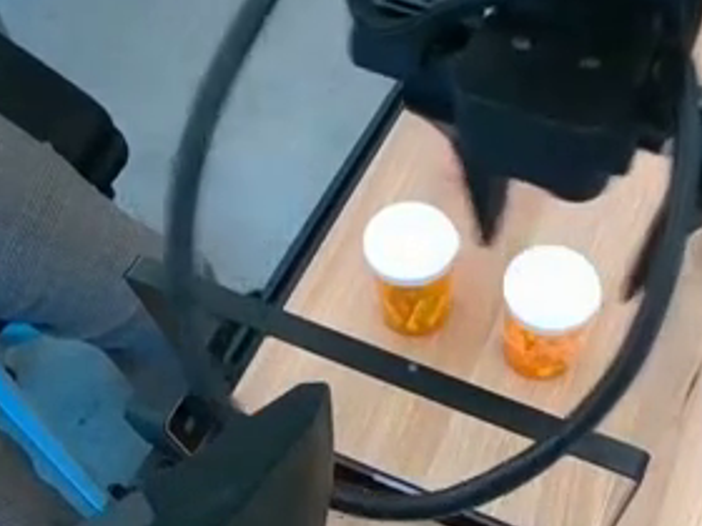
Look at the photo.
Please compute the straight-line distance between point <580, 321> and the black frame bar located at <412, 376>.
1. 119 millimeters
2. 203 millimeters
1
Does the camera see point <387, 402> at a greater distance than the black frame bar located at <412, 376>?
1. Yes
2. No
1
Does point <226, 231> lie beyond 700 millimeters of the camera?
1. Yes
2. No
1
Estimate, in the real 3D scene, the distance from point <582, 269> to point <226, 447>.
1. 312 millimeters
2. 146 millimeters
1
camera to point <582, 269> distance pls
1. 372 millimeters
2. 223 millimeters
1
